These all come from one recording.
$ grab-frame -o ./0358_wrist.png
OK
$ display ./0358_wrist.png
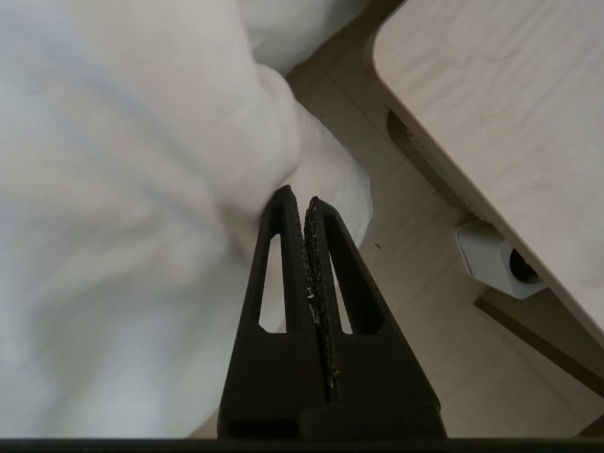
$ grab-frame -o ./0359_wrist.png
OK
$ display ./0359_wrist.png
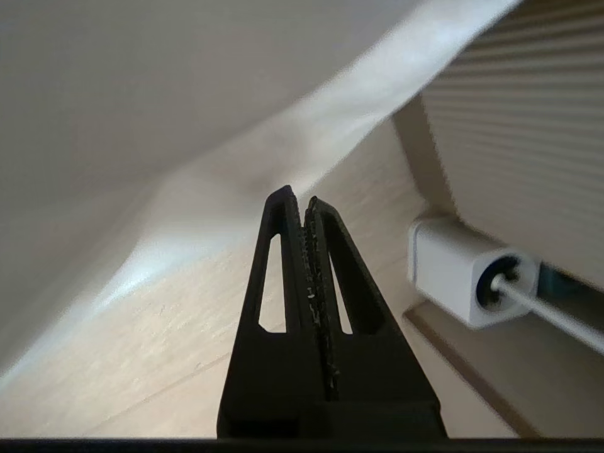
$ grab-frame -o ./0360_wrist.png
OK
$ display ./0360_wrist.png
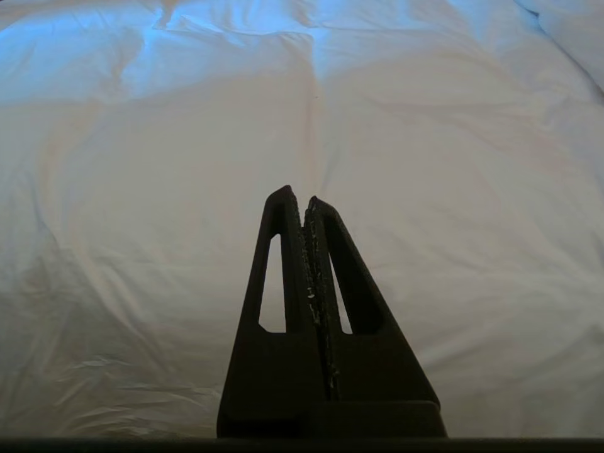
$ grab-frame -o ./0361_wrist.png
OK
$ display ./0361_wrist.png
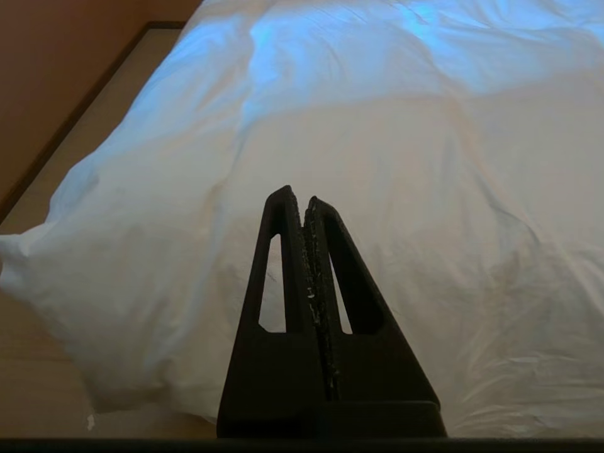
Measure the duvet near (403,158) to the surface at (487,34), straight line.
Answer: 45.8 cm
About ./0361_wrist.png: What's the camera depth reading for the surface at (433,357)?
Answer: 49.4 cm
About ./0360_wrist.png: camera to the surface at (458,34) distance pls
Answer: 76.7 cm
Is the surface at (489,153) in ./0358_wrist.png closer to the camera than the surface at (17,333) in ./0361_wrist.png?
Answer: Yes
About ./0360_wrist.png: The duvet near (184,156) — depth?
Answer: 49.4 cm
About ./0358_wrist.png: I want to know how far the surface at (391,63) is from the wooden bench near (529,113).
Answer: 7.3 cm
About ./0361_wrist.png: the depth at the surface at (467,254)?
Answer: 46.5 cm
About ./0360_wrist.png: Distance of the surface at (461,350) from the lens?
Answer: 42.4 cm
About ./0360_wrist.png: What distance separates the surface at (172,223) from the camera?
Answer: 44.6 cm
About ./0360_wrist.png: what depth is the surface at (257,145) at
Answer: 51.1 cm
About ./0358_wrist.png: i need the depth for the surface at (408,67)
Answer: 19.4 cm
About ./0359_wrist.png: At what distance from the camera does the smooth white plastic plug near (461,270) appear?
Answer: 52.8 cm
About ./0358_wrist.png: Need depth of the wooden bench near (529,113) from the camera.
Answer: 20.5 cm
